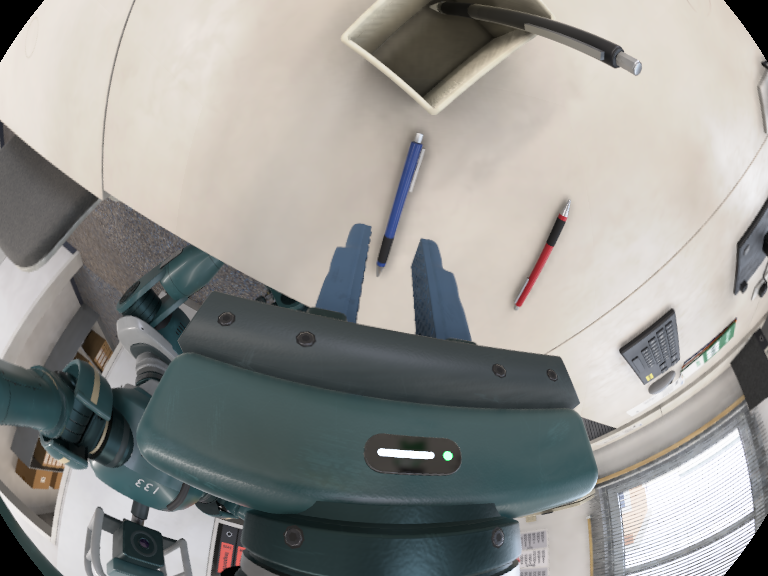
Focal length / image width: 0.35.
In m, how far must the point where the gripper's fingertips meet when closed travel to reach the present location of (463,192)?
0.10

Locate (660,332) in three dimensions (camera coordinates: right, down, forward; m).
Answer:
(0.493, 0.079, 0.291)

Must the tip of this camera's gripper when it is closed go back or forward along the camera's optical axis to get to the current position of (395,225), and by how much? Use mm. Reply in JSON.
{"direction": "forward", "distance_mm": 71}

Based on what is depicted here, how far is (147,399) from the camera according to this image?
330 millimetres

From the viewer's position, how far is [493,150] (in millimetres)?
177

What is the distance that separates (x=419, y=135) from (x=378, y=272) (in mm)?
134

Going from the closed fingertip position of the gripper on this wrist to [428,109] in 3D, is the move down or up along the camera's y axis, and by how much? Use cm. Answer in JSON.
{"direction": "up", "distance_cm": 5.2}

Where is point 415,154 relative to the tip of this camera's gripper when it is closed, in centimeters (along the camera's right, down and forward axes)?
(1.8, -7.4, 2.7)

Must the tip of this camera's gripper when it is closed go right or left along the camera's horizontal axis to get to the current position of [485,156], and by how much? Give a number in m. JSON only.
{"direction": "right", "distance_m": 0.074}

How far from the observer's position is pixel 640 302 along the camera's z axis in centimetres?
27.4

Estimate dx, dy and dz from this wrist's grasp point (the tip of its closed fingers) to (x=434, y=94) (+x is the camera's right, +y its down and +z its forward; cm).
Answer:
(2.4, -8.5, -2.9)

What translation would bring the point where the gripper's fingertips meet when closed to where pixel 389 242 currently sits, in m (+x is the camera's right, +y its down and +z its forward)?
(0.000, -0.016, 0.082)

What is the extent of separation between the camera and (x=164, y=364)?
506mm

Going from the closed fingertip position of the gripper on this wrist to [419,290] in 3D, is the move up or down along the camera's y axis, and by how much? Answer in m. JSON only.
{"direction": "down", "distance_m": 0.025}

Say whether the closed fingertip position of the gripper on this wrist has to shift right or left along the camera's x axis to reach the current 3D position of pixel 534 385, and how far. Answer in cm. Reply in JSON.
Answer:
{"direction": "right", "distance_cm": 3.7}

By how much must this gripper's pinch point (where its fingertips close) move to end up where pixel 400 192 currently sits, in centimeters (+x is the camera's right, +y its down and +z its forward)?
(0.8, -5.1, 5.0)

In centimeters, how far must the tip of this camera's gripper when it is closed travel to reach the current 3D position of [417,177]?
8.3

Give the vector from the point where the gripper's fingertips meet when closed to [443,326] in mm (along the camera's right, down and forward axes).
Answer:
(17, 37, -57)
